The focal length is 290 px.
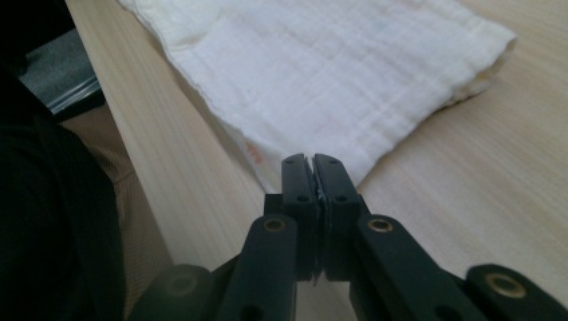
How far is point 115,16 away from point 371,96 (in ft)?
0.697

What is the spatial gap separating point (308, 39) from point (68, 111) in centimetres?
40.2

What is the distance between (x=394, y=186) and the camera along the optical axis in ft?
0.422

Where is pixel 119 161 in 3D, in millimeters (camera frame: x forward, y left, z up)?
(252, 142, 0)

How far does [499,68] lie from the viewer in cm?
14.3

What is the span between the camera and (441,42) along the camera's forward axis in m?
0.151

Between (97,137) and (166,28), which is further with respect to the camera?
(97,137)

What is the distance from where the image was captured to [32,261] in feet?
0.568

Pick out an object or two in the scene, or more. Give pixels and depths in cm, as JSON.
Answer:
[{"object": "folded white cloth towel", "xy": [335, 74], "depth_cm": 16.0}]

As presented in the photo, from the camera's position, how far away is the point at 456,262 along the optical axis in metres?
0.111

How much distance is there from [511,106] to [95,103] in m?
0.458

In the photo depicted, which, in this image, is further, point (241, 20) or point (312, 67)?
point (241, 20)

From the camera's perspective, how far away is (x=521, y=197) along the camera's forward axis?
0.117 metres

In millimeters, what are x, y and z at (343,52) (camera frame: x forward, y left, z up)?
(164, -34, 62)

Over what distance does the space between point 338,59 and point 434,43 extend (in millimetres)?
50

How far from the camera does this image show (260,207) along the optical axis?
0.136 m

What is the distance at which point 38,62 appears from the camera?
1.396 metres

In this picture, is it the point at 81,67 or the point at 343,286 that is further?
the point at 81,67
